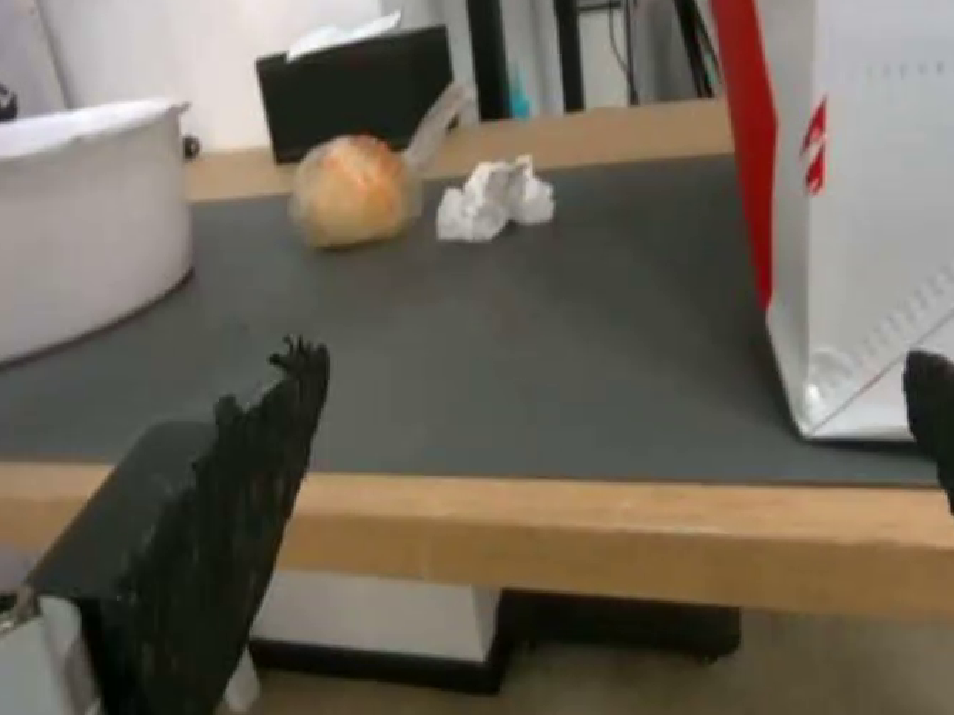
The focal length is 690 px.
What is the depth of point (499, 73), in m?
1.020
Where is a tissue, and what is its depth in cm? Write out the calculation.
Location: (501, 195)
Edges: (436, 217), (546, 182)
Apparent size = √((546 − 436)² + (217 − 182)²) = 115 px
Real size ≈ 8.4 cm
Depth = focal length × real size ÷ apparent size = 690 × 8.4 ÷ 115 = 50.4 cm
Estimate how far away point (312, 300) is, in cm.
44.0
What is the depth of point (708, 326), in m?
0.338
